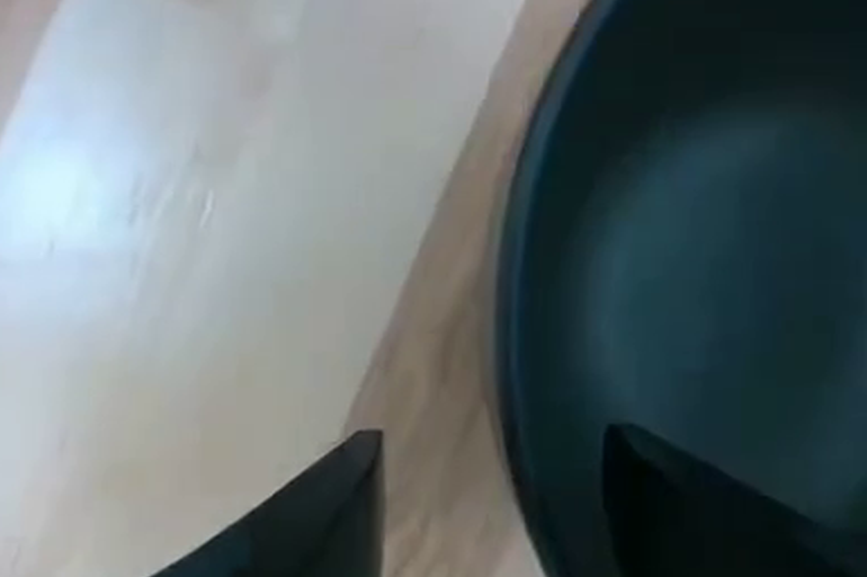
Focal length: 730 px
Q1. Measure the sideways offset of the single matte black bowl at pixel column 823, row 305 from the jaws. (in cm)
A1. right by 7.4

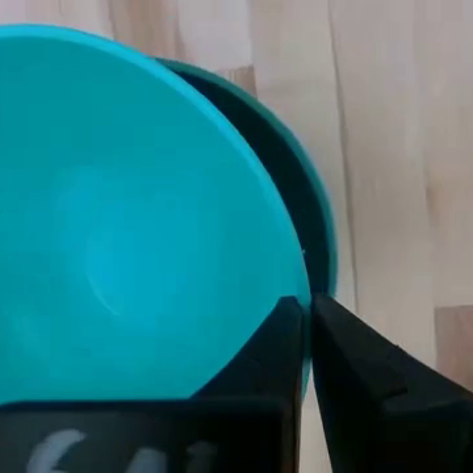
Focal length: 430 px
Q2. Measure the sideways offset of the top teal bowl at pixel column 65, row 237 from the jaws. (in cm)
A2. left by 8.6

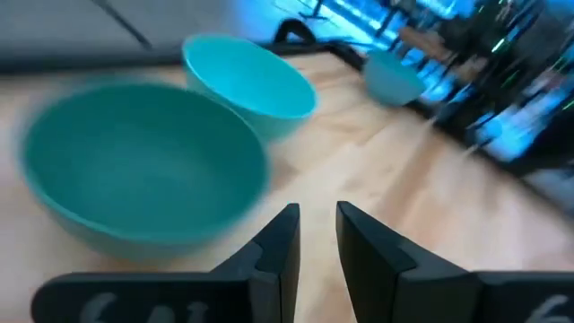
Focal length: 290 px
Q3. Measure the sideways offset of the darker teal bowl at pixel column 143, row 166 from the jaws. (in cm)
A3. left by 13.5

